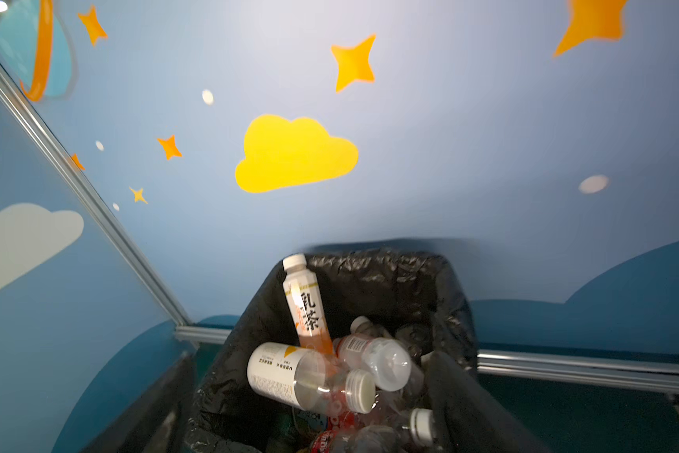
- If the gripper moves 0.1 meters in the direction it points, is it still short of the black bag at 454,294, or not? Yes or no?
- Yes.
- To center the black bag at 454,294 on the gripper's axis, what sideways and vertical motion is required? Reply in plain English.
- To center the black bag at 454,294 on the tool axis, the gripper moves 0.181 meters to the right and 0.133 meters down.
